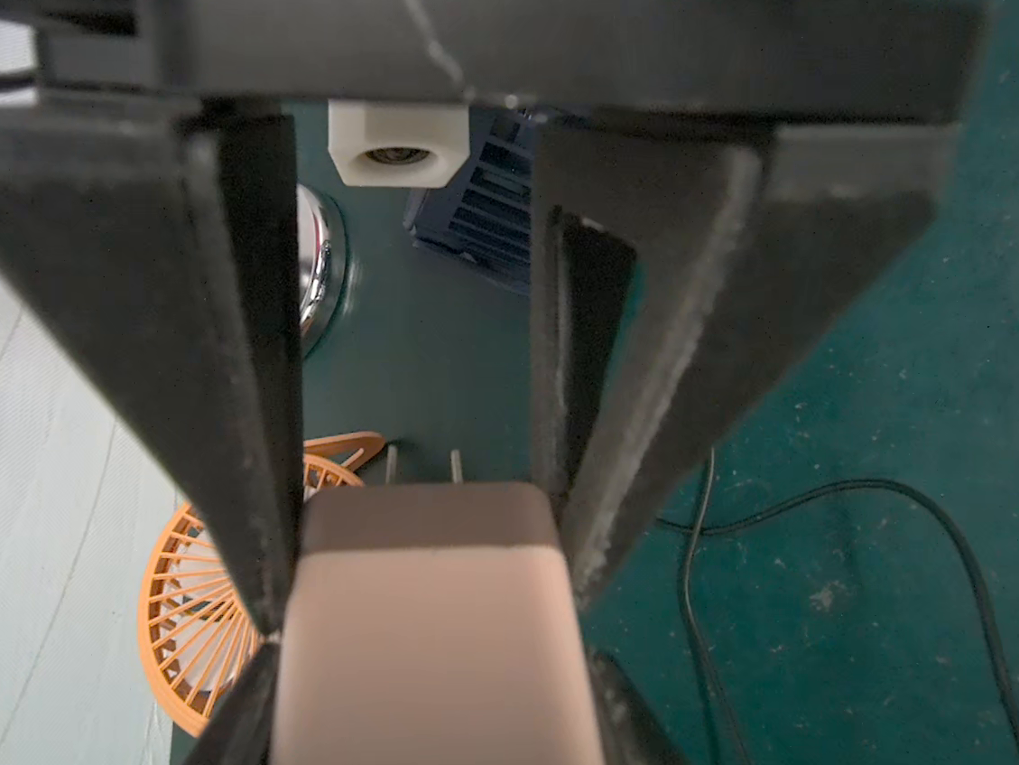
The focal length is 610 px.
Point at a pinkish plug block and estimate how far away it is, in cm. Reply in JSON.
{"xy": [434, 751], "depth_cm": 7.3}
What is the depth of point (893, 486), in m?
0.22
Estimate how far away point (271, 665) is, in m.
0.09
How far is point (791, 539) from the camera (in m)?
0.24
